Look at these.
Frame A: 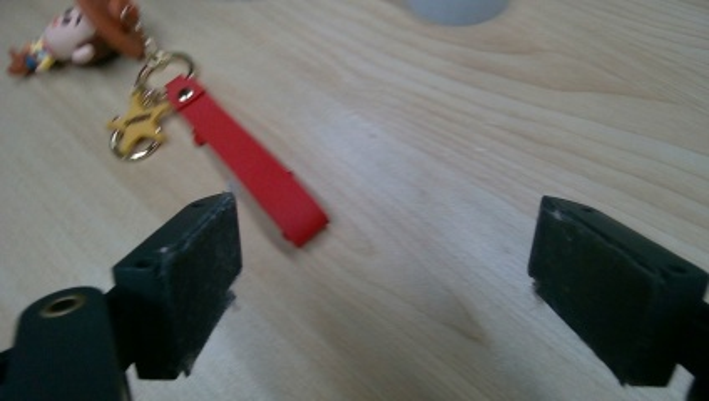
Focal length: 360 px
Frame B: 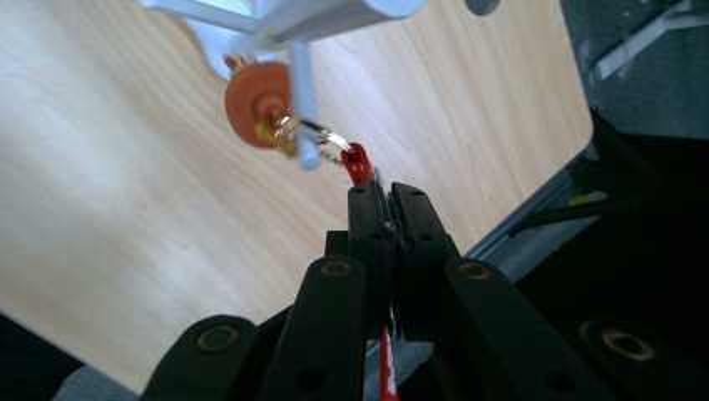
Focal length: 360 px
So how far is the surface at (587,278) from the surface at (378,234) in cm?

144.0 cm

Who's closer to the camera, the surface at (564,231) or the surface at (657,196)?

the surface at (657,196)

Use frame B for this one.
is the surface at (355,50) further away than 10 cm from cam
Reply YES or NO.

YES

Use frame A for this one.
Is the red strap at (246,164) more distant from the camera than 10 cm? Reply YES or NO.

YES

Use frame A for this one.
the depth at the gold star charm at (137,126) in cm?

16.5 cm

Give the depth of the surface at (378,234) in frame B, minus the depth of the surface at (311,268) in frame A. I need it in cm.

-5.4 cm

